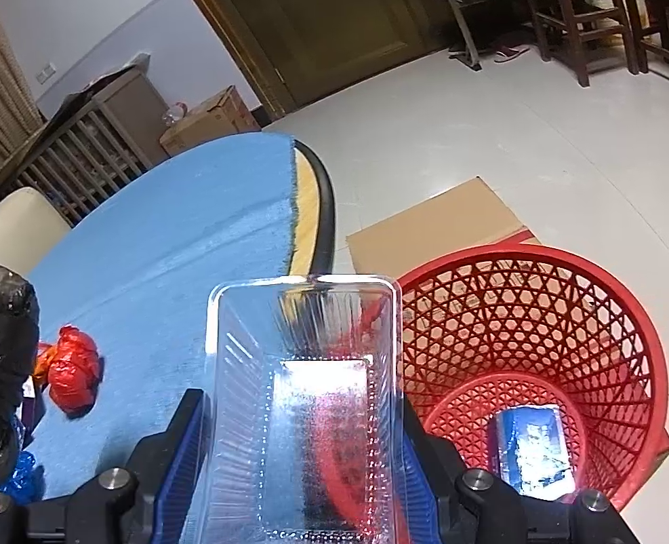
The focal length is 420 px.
1. Which object, the spot at 154,446 or the spot at 331,121, has more distance to the camera? Answer in a sentence.
Of the spot at 154,446 and the spot at 331,121, the one sitting further away is the spot at 331,121.
2. what is distance of the spot at 315,36 to the camera
Answer in cm. Answer in a sentence.
From the look of it, the spot at 315,36 is 231 cm from the camera.
3. Does the camera see the spot at 449,60 from a shorter distance than the spot at 239,410?
no
4. Depth-wise, which is further back, the spot at 438,77 or the spot at 442,186? Answer in a sentence.
Of the spot at 438,77 and the spot at 442,186, the more distant from the viewpoint is the spot at 438,77.
5. What's the straight distance from the spot at 449,60 over to the spot at 315,36? Answer in cm. Answer in a sentence.
The segment joining the spot at 449,60 and the spot at 315,36 has a length of 84 cm.
6. What's the spatial distance between the spot at 442,186 and the spot at 239,410? Answer in cm. Answer in a sentence.
The estimated distance from the spot at 239,410 to the spot at 442,186 is 137 cm.
